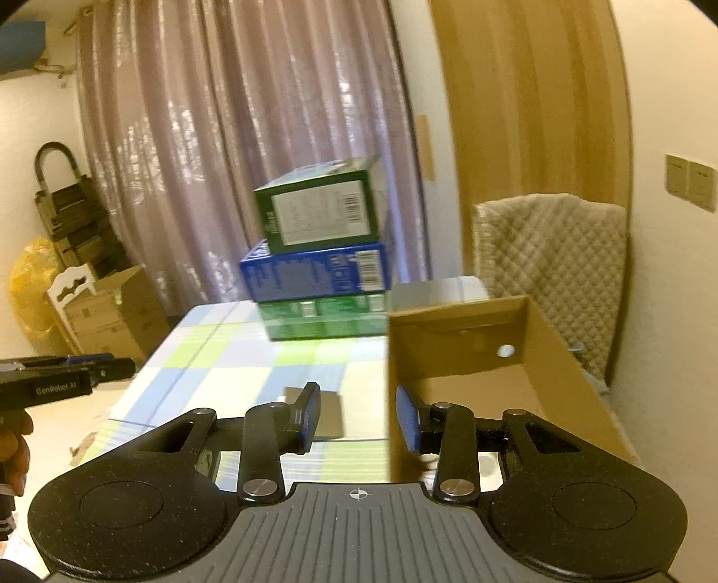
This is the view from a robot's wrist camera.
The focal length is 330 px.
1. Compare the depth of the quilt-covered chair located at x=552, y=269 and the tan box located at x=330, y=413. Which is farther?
the quilt-covered chair
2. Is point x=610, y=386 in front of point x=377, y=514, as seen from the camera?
no
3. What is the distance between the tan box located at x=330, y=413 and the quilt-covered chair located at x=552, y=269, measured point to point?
23.5 inches
